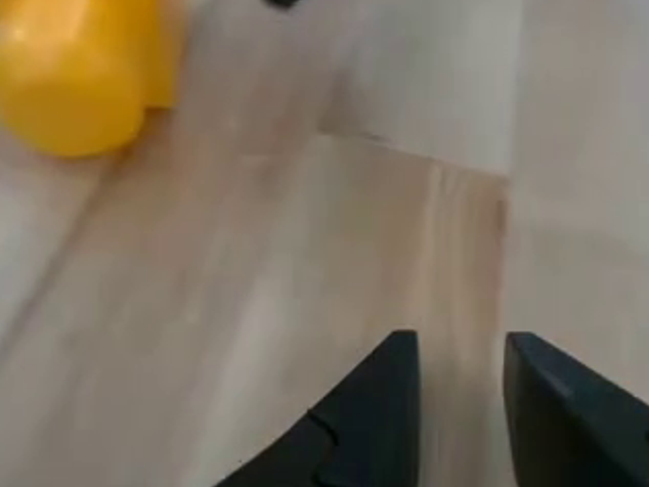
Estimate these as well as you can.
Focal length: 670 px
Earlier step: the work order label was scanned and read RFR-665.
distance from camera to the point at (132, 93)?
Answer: 12.6cm
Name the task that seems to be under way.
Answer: Possibly reaching for an object; unclear
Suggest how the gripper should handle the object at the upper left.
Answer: Center over it, then grip its sides gently
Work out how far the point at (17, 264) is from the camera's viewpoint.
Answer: 12.2cm
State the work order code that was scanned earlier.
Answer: RFR-665
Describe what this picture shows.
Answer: A blurry view past two dark gripper fingers shows a light wooden surface with a rounded yellow object at the upper left and a small bit of something black at the top edge.
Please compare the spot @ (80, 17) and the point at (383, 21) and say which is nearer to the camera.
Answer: the spot @ (80, 17)
